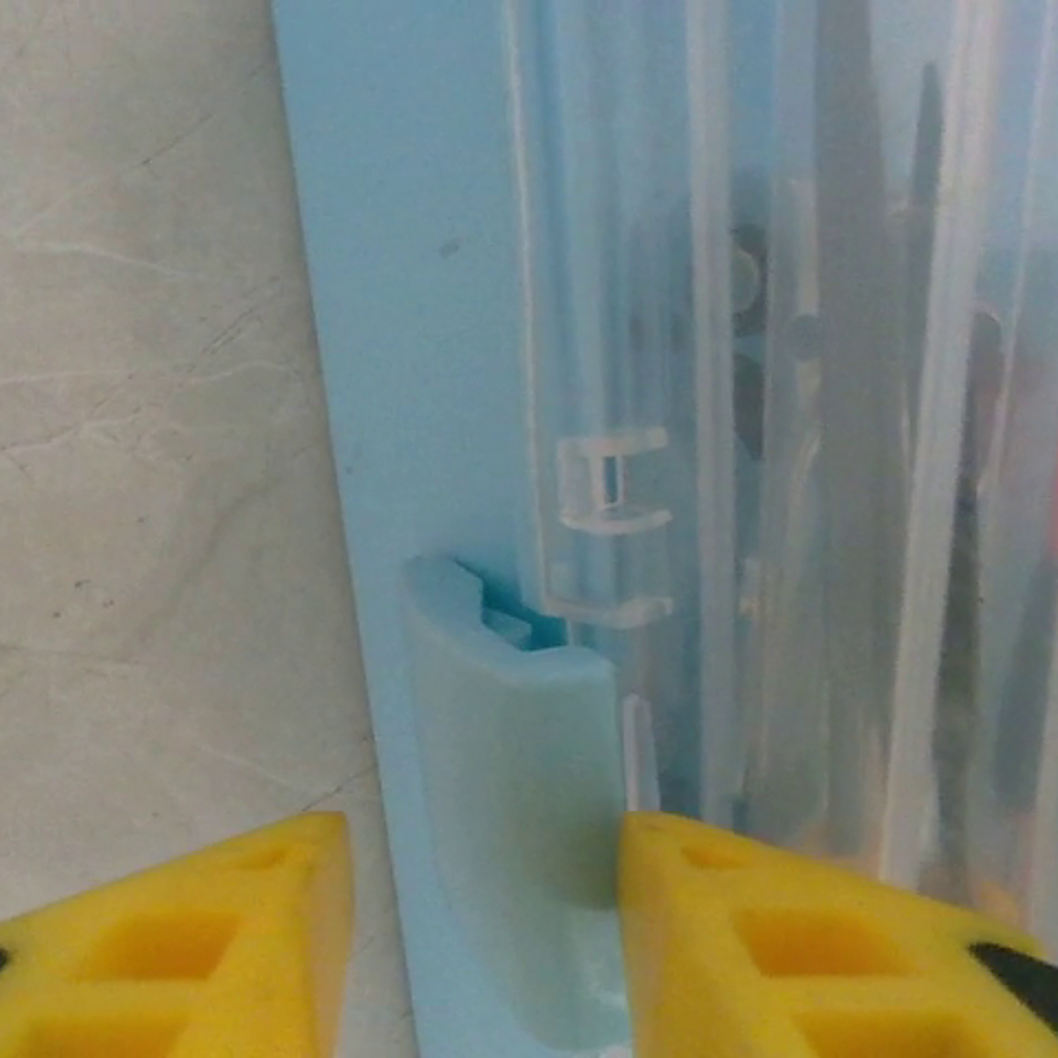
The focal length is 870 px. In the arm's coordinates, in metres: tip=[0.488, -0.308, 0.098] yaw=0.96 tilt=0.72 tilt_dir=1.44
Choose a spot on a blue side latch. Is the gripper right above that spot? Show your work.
Blue side latch: at (508, 836)
Spot straight below the gripper: (482, 859)
Gap right in the picture ≈ 0.001 m
Gap up in the picture ≈ 0.004 m
Picture right, in the arm's axes = (cos(yaw), sin(yaw)) = (cos(0.96), sin(0.96)) = (0.574, 0.819)
Picture up, in the arm's axes = (-sin(yaw), cos(yaw)) = (-0.819, 0.574)
Move = gap right * picture right + gap up * picture up = 0.001 * (0.574, 0.819) + 0.004 * (-0.819, 0.574) = (-0.003, 0.003) m
Target = tip + move = (0.488, -0.308) + (-0.003, 0.003) = (0.485, -0.305) m
Length of the move = sqrt((-0.003)^2 + 0.003^2) = 0.004 m
Lined up (within 0.02 m)? 0.004 < 0.02, so yes
